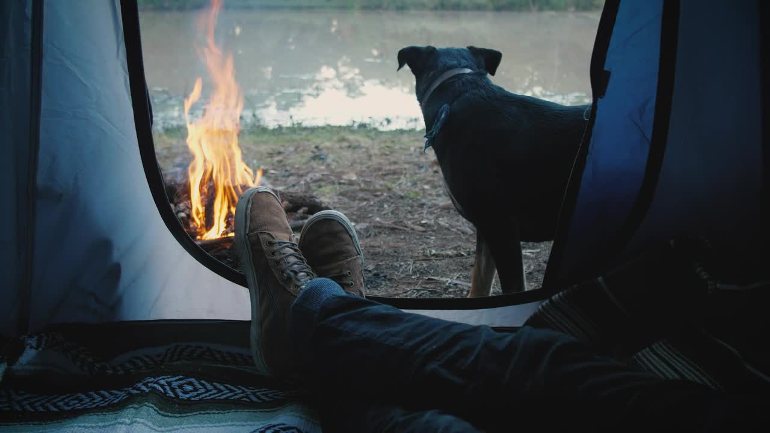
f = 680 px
grip width for the brown leather boot @ (270, 277): 99 mm.
range to the brown leather boot @ (270, 277): 980 mm.
the brown leather boot @ (270, 277) long side: 280 mm.
